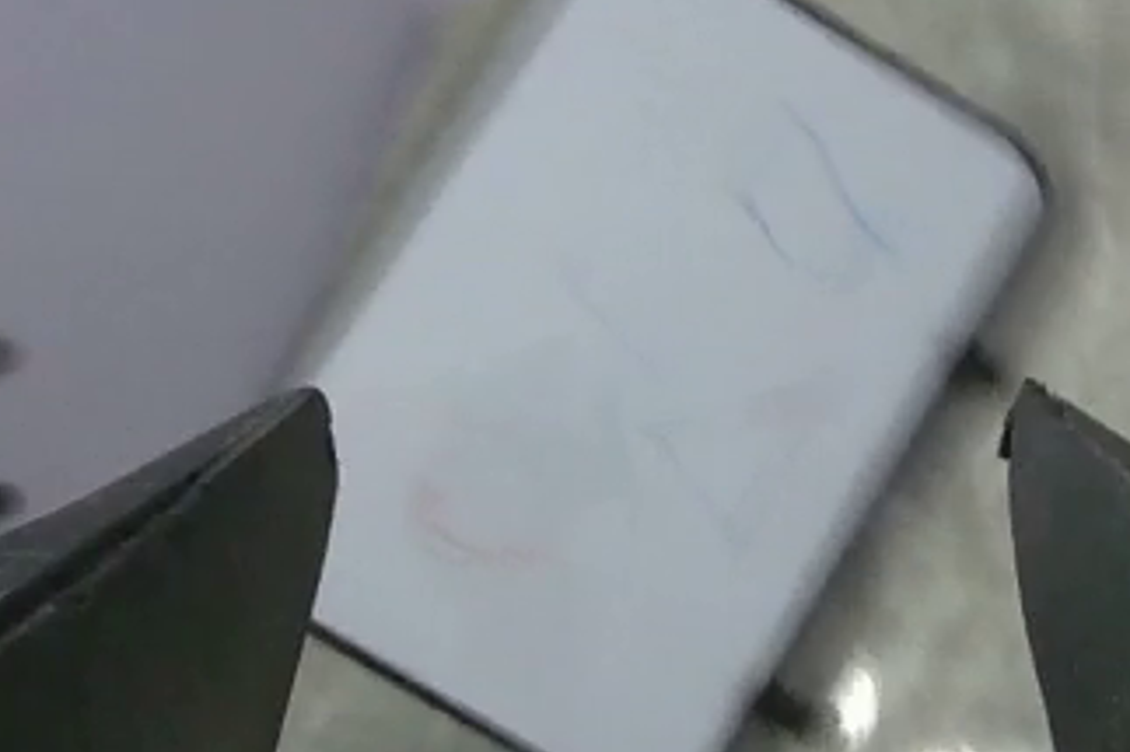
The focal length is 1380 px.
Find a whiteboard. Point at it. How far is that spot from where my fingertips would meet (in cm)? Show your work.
Where the fingertips would meet: at (664, 426), depth ≈ 14.9 cm
Whiteboard: at (680, 288), depth ≈ 52.8 cm
Ahead = object depth − fingertip depth = 52.8 − 14.9 = 37.9 cm
Right of the fingertips ≈ -0.7 cm
Down from the fingertips ≈ -0.6 cm
Total distance = √(ahead² + right² + down²) = √(37.9² + (-0.7)² + (-0.6)²) = 37.9 cm
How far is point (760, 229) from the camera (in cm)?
53.3
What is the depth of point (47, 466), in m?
0.843
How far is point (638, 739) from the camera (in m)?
0.503
